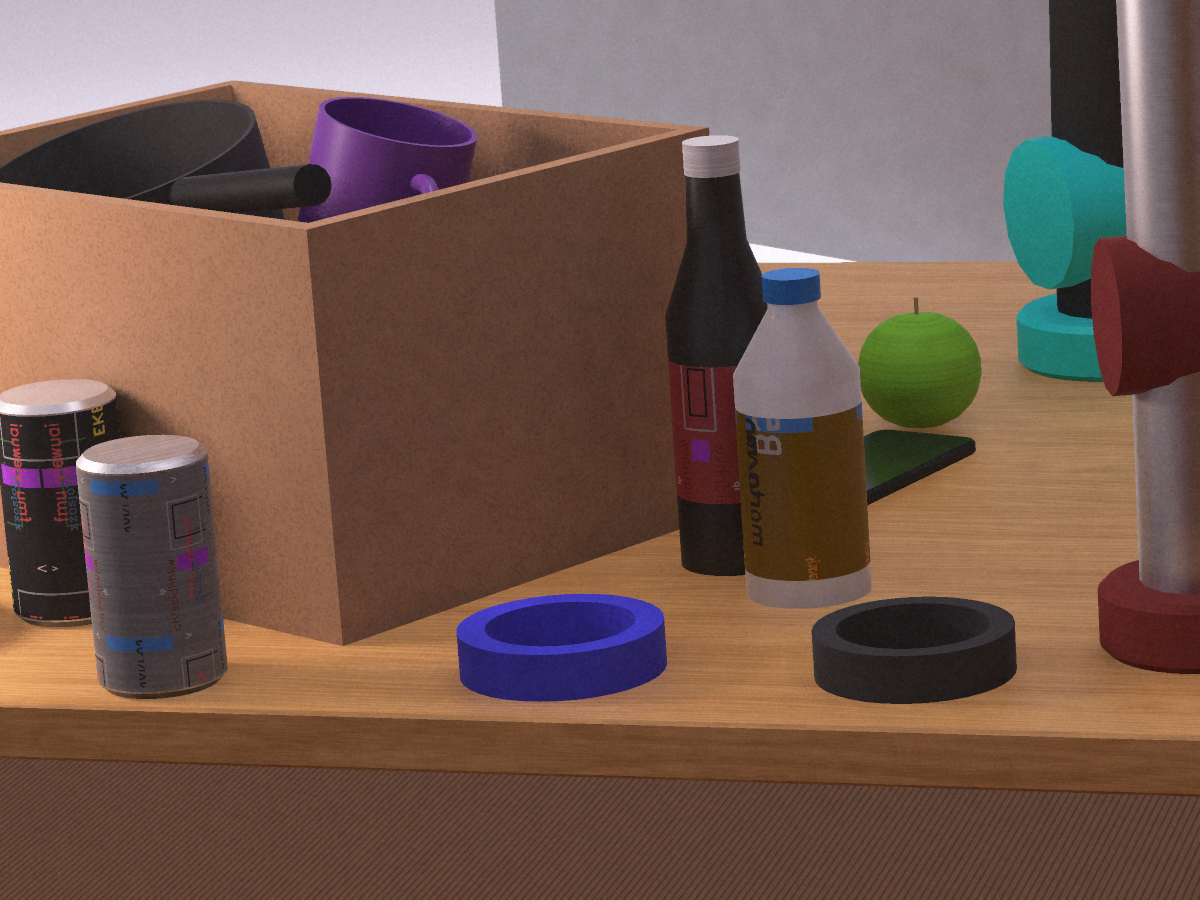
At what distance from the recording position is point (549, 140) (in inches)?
96.05

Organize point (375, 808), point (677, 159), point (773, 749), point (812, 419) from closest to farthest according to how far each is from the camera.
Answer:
1. point (773, 749)
2. point (812, 419)
3. point (677, 159)
4. point (375, 808)

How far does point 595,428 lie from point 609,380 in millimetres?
27

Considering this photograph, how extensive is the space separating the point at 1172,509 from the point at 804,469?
0.22 meters

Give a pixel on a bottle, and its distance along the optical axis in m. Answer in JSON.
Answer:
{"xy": [801, 454], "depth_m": 2.204}

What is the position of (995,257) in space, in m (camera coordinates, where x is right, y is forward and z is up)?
(0.655, 7.095, 0.319)

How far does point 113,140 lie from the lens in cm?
251.4

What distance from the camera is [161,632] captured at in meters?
2.14

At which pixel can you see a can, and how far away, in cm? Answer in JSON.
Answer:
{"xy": [152, 566], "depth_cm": 212.8}

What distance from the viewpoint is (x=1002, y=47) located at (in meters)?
6.98

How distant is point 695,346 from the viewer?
7.433 feet

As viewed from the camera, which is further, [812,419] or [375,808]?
[375,808]

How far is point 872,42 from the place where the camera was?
7.22 m

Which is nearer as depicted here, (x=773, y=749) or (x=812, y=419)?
(x=773, y=749)

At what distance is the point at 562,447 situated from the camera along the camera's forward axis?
91.13 inches

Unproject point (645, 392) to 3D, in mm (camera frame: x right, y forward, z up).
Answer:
(25, 2357, 32)

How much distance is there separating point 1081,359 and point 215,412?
2.118ft

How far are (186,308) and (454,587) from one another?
0.20 meters

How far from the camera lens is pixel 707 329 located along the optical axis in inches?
88.99
